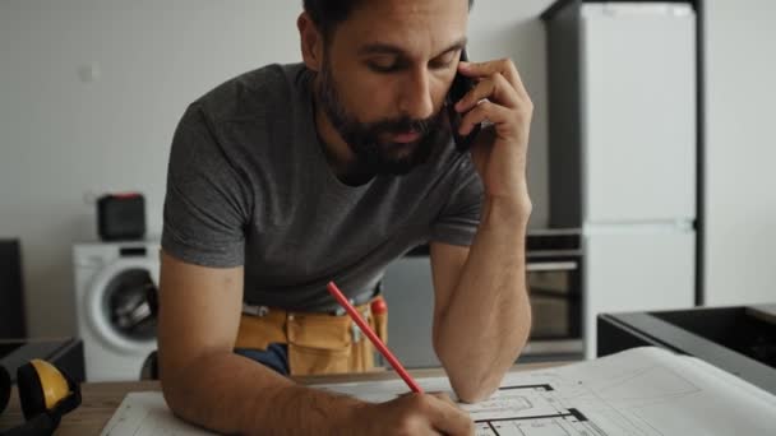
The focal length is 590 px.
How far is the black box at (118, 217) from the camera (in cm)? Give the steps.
Edges: (96, 217), (146, 217)
True size ~ 25.3 cm
Apparent size = 146 - 96 = 50 px
Distance from the camera = focal length * true size / apparent size = 590 * 25.3 / 50 = 298.5 cm
